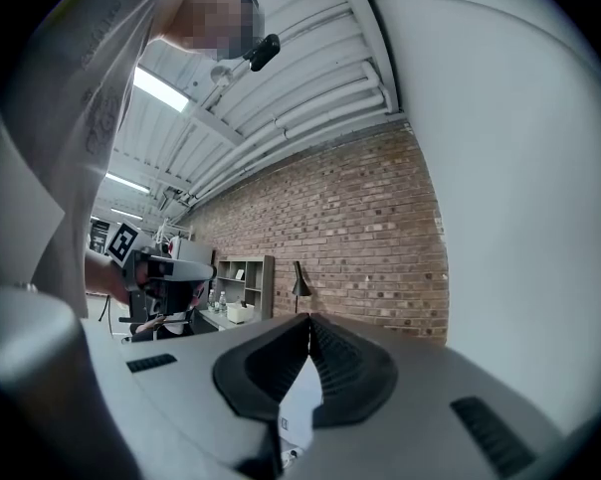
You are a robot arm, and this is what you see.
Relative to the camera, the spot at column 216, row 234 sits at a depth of 2.333 meters.
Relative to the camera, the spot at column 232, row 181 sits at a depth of 2.340 meters.
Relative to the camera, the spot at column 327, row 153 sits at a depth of 1.399 meters.
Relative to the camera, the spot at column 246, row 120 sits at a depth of 1.568 meters.
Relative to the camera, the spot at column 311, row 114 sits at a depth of 1.322 meters.
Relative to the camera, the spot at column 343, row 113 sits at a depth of 1.059 meters.
